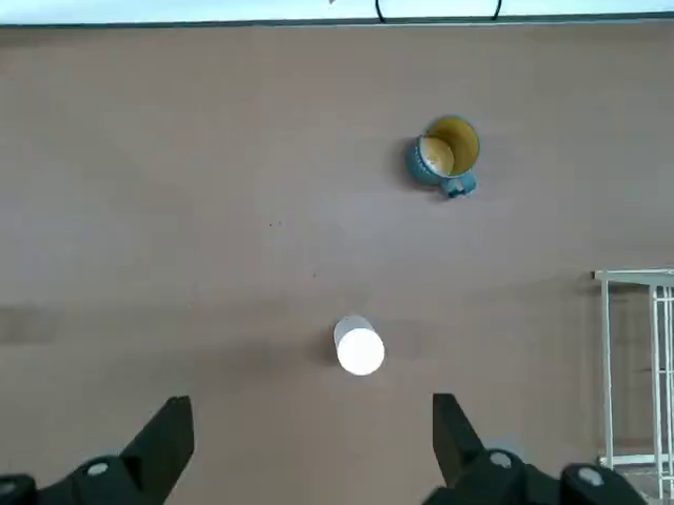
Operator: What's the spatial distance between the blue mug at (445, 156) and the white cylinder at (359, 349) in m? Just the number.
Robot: 0.319
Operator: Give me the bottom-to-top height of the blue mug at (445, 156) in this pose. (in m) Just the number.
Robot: 0.091
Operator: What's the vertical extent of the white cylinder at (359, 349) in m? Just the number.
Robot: 0.128
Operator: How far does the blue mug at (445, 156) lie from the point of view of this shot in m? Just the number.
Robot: 0.611
